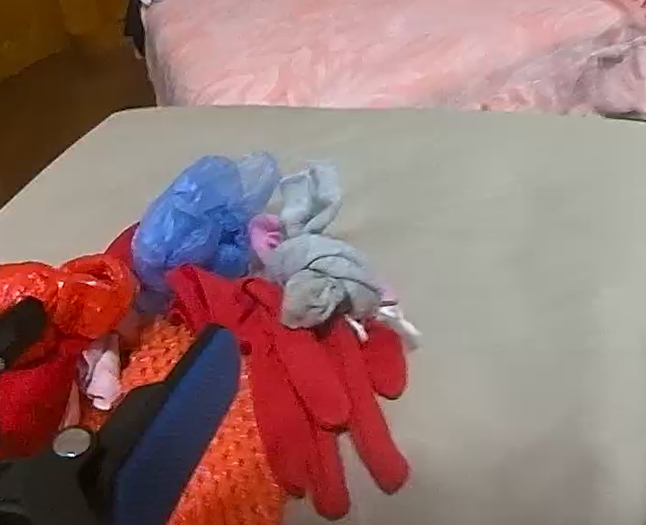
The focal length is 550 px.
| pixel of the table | (531, 273) |
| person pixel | Can't see any person. |
